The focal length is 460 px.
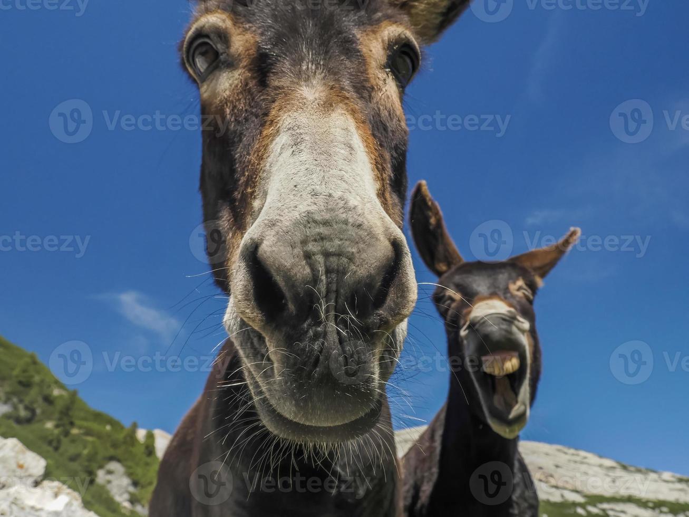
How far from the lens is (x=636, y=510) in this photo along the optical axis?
16.5 meters

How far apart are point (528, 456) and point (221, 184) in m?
23.6

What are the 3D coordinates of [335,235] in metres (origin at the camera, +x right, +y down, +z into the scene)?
(-0.03, -0.08, 1.59)

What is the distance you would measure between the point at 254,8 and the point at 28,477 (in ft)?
62.3

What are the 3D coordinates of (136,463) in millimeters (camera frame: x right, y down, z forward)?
(-8377, 8239, 18328)

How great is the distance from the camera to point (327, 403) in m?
1.62

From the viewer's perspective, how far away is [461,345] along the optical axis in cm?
490

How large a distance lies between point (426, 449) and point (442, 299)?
1.68 metres

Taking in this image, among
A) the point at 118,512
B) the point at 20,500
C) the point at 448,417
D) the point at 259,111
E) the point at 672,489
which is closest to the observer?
the point at 259,111

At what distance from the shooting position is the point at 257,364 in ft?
6.34

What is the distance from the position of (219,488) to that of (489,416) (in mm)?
2722

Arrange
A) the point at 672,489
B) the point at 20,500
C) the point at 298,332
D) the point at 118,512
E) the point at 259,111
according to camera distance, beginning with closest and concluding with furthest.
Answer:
the point at 298,332 < the point at 259,111 < the point at 20,500 < the point at 118,512 < the point at 672,489

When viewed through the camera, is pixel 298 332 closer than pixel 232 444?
Yes

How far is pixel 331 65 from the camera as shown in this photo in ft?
7.72

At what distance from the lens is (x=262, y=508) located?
250 centimetres

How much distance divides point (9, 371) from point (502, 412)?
27.2 metres

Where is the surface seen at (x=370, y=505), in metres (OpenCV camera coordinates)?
(0.16, 1.47, 2.71)

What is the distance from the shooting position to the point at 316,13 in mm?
2533

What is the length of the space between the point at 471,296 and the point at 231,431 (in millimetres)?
2994

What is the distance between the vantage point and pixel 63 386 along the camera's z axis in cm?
2469

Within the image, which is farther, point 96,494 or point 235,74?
point 96,494

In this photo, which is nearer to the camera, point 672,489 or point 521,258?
point 521,258

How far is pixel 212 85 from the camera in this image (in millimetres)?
2834
